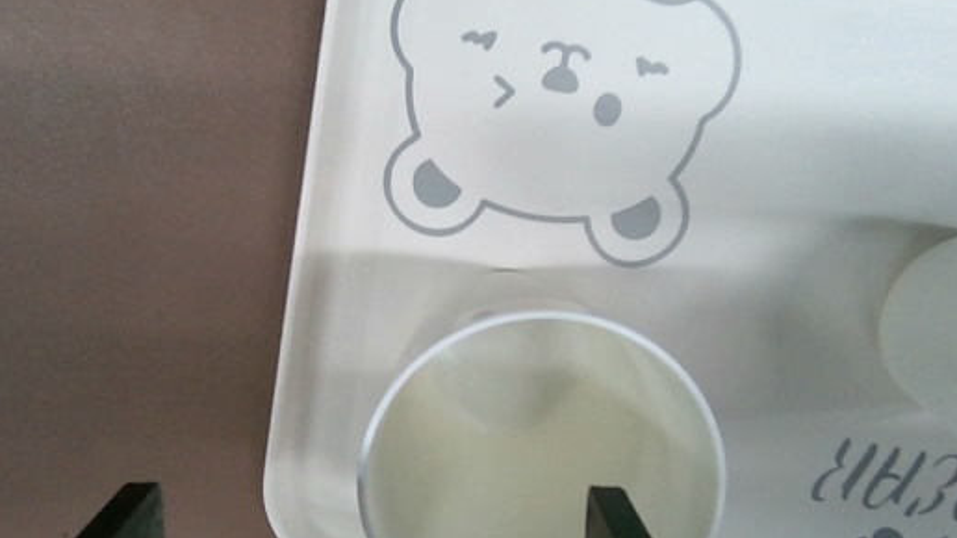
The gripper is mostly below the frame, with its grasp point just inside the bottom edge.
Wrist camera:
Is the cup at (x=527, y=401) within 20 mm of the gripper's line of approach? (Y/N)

N

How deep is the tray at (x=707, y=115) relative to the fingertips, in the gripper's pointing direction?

Still 0.063 m.

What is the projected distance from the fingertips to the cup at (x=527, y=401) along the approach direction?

I'd say 0.070 m.

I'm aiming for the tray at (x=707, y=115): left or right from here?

Confirmed: right.

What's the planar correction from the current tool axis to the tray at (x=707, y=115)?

It's 0.098 m to the right and 0.099 m up.

